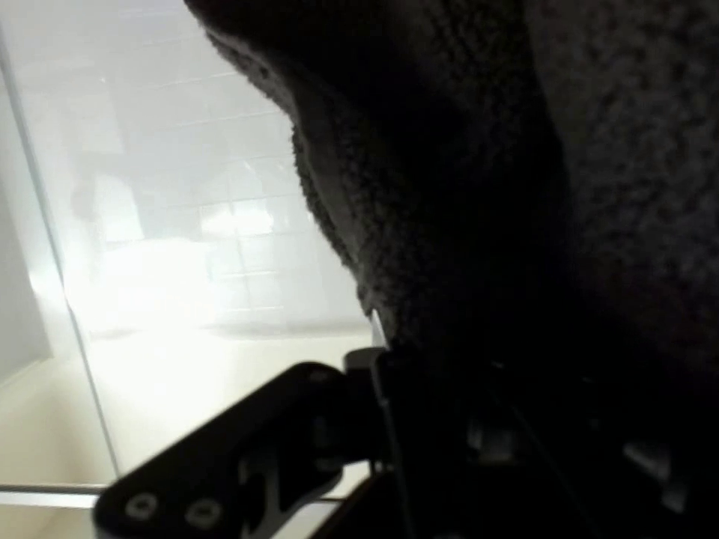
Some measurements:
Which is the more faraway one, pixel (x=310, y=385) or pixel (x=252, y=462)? pixel (x=310, y=385)
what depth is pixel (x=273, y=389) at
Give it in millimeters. 113
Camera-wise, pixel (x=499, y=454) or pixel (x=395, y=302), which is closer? pixel (x=499, y=454)
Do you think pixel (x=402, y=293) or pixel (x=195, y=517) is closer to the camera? pixel (x=195, y=517)
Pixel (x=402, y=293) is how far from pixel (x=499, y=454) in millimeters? 45
